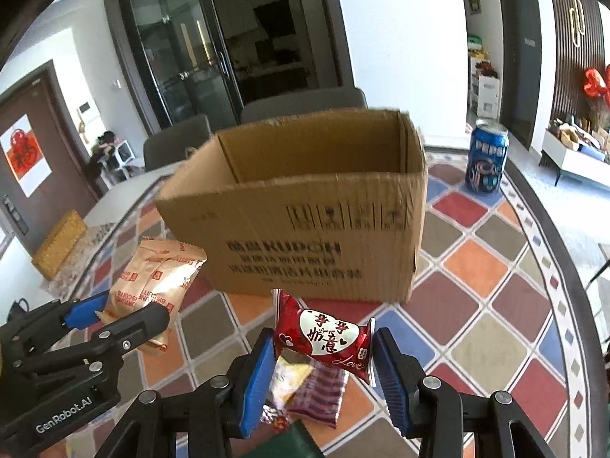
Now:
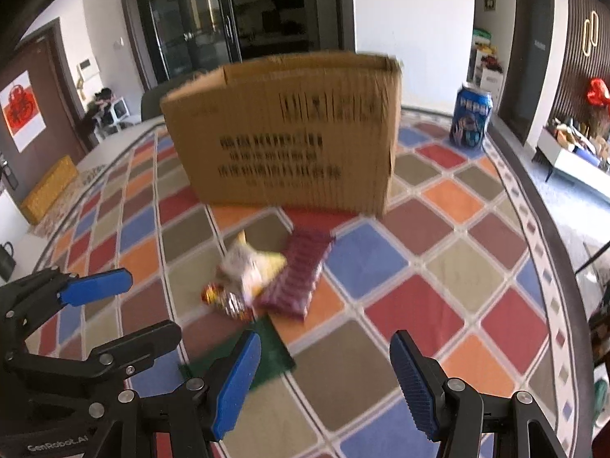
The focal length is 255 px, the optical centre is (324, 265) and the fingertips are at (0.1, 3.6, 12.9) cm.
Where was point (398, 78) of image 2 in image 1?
[423, 180]
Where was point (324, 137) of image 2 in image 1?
[342, 244]
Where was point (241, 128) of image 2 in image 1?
[248, 234]
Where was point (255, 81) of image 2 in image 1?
[255, 186]
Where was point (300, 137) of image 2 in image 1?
[315, 245]
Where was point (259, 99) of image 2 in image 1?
[263, 207]
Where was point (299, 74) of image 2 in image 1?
[307, 180]
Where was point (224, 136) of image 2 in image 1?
[231, 241]
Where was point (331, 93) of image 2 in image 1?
[347, 203]
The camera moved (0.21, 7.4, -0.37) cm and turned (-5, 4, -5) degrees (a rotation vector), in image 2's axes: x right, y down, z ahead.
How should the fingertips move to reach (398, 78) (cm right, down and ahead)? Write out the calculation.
Match in image 1: (423, 180)
Lens distortion: too large to triangulate
Depth by eye ≈ 14.1 cm
Right of the camera ≈ 5.3 cm
Down from the camera ≈ -13.4 cm
Offset = (right, down, depth) - fingertips = (5.3, -13.4, 14.1) - (0.1, 3.6, 12.9) = (5.2, -17.0, 1.2) cm
Would the fingertips close on that exact spot? no
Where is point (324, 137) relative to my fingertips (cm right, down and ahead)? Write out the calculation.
Match in image 1: (342, 244)
Lens distortion: too large to triangulate
Depth by eye ≈ 19.2 cm
Right of the camera ≈ 0.0 cm
Down from the camera ≈ -10.7 cm
Offset = (right, down, depth) - fingertips = (0.0, -10.7, 19.2) - (0.1, 3.6, 12.9) = (-0.1, -14.3, 6.3) cm
Would the fingertips close on that exact spot? no
